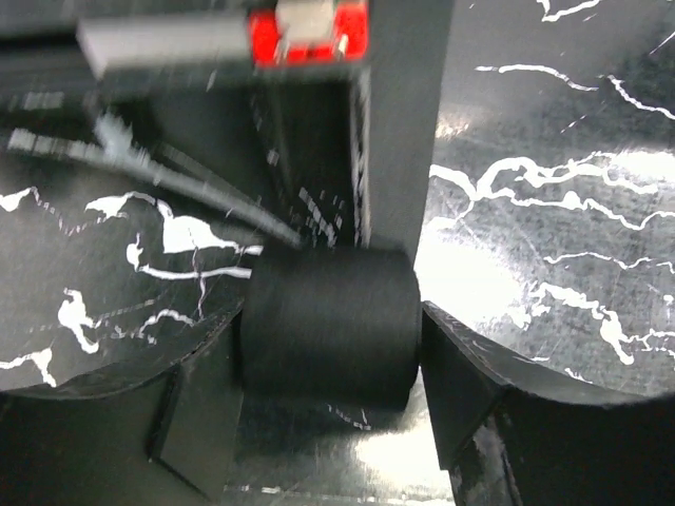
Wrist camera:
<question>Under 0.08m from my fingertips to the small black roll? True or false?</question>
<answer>true</answer>
